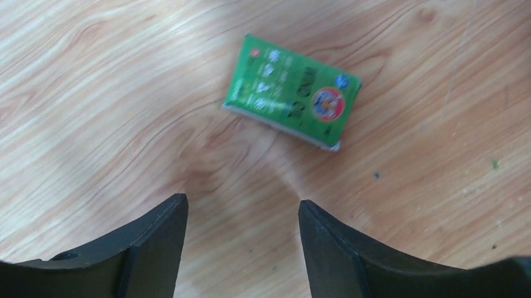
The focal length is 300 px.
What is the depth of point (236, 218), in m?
0.156
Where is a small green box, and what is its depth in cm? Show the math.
Pixel: (292, 92)
Endpoints: (235, 71), (348, 114)
Span in the image = √((348 - 235)² + (114 - 71)²) = 121 px
Real span ≈ 5.6 cm
Depth = focal length × real span / span in the image = 300 × 5.6 / 121 = 13.9 cm
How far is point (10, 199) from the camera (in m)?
0.151
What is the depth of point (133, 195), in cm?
15.3
